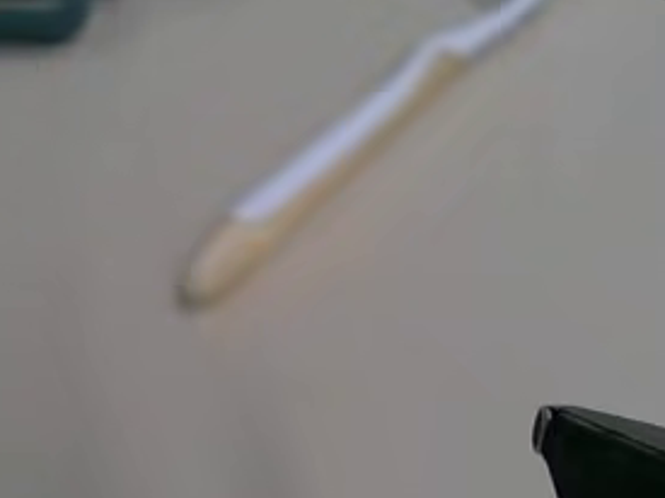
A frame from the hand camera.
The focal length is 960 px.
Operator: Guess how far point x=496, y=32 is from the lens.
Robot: 0.295m
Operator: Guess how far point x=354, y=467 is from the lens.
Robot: 0.207m
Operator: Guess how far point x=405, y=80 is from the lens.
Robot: 0.275m
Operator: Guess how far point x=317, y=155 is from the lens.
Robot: 0.256m
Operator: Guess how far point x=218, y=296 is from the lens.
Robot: 0.235m
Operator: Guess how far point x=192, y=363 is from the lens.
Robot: 0.222m
